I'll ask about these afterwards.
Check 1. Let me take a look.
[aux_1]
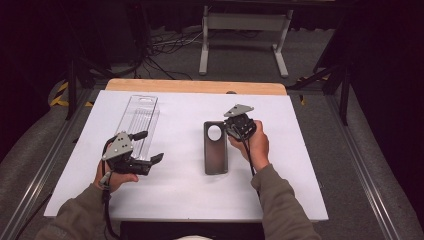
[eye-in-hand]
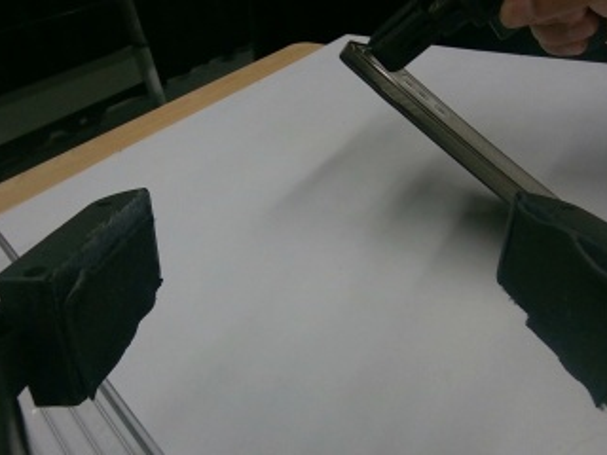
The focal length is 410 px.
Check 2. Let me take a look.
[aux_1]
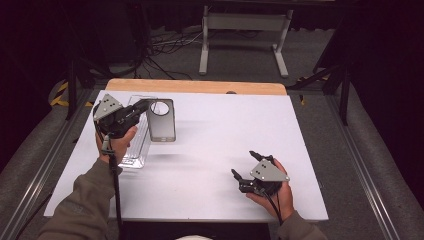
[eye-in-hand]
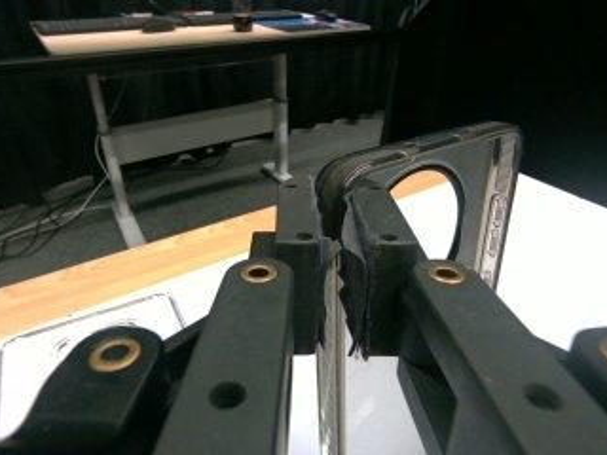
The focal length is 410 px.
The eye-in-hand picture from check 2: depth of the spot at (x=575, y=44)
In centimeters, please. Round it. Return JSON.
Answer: {"estimate_cm": 102}
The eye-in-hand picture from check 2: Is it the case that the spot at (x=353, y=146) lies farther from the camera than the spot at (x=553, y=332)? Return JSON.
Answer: {"estimate": true}
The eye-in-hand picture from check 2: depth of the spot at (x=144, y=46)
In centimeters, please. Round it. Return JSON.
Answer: {"estimate_cm": 105}
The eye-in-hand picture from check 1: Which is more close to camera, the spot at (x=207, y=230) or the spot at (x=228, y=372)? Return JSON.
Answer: {"estimate": "spot at (x=228, y=372)"}
